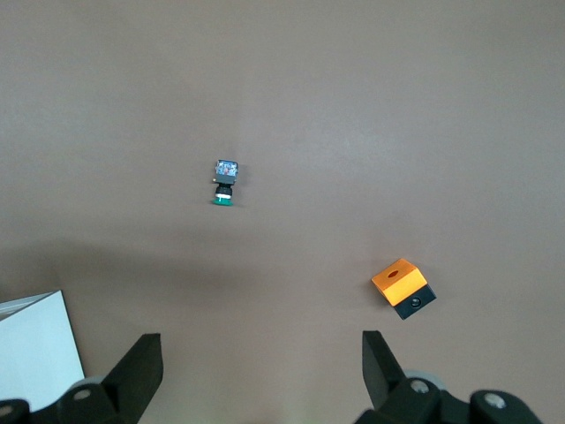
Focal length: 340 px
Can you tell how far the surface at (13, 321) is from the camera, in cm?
Around 51.1 centimetres.

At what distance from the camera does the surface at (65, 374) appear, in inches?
23.6 inches, roughly.

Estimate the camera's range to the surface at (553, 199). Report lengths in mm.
About 645 millimetres from the camera.

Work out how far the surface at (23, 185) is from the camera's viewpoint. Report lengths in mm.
Roughly 619 millimetres.

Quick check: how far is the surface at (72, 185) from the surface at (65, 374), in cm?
Just about 33.9 centimetres.

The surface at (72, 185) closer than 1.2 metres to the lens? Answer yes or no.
yes

